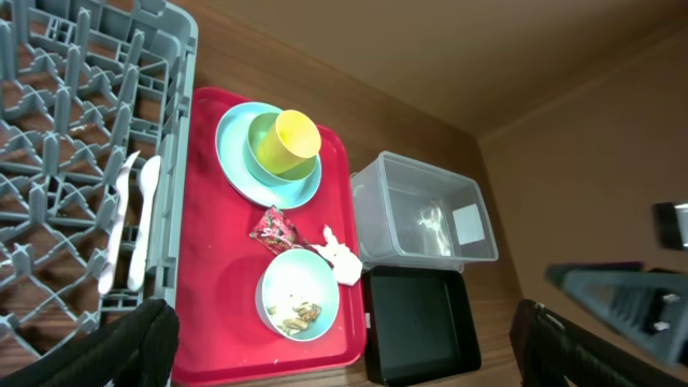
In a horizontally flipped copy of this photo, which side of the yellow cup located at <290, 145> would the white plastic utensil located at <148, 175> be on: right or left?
right
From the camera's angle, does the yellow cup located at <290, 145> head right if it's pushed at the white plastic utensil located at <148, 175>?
no
